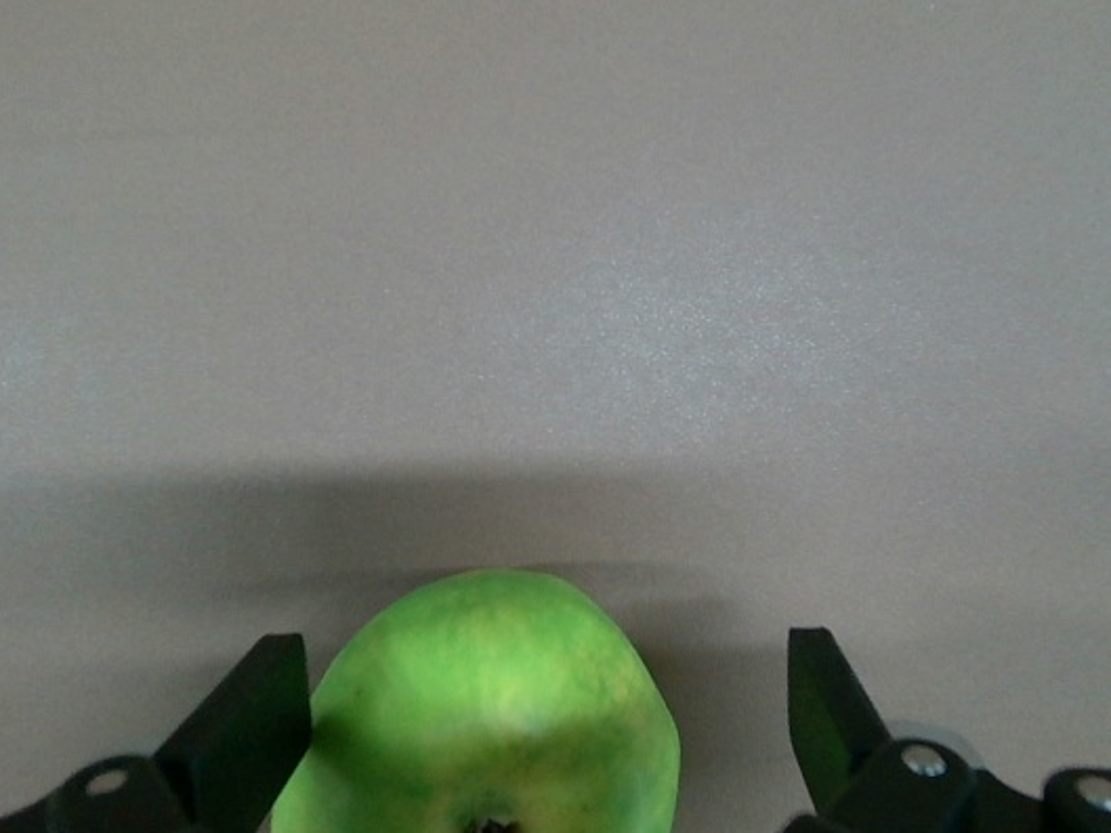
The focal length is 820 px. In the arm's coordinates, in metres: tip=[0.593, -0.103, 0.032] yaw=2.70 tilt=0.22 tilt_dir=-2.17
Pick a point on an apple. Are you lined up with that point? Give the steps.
Apple: at (481, 716)
Where the gripper would land: (549, 647)
Error right in the picture ≈ -0.012 m
Error up in the picture ≈ -0.007 m
Picture right, in the arm's axes = (cos(yaw), sin(yaw)) = (cos(2.70), sin(2.70)) = (-0.904, 0.427)
Picture up, in the arm's axes = (-sin(yaw), cos(yaw)) = (-0.427, -0.904)
Move = error right · picture right + error up · picture up = -0.012 · (-0.904, 0.427) + (-0.007) · (-0.427, -0.904) = (0.014, 0.001) m
New position = tip + move = (0.593, -0.103) + (0.014, 0.001) = (0.607, -0.102) m
Length of the move = √(0.014² + 0.001²) = 0.014 m
Lined up (within 0.02 m)? 0.014 < 0.02, so yes
